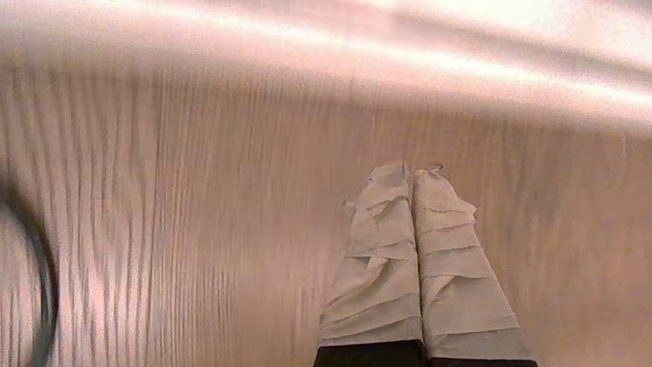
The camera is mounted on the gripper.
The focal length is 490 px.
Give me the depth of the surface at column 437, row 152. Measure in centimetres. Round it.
37
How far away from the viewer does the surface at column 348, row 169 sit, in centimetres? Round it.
34
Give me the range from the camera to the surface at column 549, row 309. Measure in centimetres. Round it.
51
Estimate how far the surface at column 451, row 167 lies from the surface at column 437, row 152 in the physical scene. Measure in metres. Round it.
0.02
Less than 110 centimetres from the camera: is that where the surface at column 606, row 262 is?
Yes.
